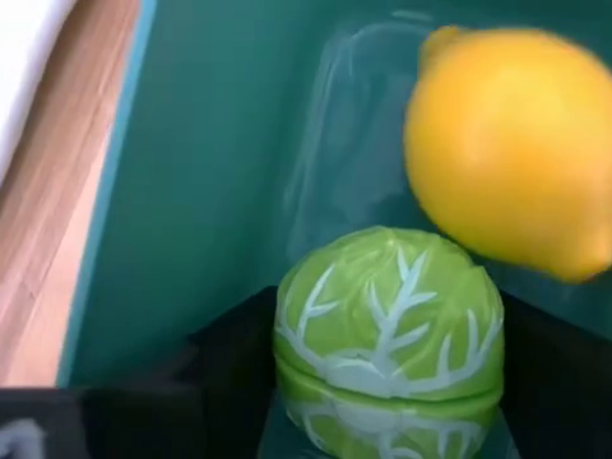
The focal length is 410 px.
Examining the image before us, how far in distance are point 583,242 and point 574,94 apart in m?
0.029

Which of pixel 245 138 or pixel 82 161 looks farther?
pixel 82 161

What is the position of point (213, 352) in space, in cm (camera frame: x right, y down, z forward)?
(-1.5, 2.0, 6.8)

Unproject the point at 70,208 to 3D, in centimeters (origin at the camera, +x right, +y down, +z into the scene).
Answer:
(-7.5, -0.7, 13.9)

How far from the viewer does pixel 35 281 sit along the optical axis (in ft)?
0.465

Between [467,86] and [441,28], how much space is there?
35 millimetres

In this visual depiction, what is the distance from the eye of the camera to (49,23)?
0.425 feet

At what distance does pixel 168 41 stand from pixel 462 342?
0.070 m

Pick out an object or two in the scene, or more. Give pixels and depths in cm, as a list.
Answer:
- lemon (520, 147): 7.6 cm
- green produce (389, 320): 7.1 cm

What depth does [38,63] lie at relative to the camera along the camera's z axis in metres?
0.132

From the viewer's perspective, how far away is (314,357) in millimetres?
76

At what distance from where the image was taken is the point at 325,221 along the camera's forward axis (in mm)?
117

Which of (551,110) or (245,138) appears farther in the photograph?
(245,138)

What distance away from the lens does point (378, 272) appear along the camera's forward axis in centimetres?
7.4

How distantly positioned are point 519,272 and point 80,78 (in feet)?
0.480

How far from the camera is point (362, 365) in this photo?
7.2 cm

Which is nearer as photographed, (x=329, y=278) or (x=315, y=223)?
(x=329, y=278)

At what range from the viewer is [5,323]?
0.144 m
